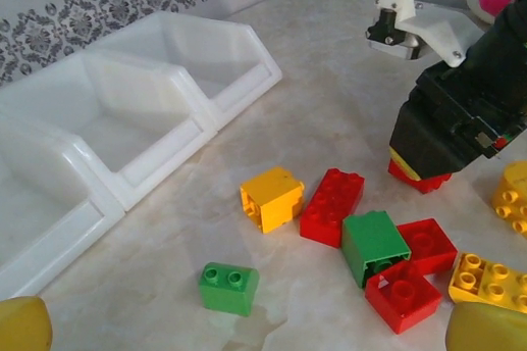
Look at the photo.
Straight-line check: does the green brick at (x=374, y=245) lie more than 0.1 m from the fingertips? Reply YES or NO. YES.
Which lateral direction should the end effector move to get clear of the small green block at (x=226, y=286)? Right.
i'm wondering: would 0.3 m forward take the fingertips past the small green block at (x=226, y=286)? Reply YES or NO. YES.
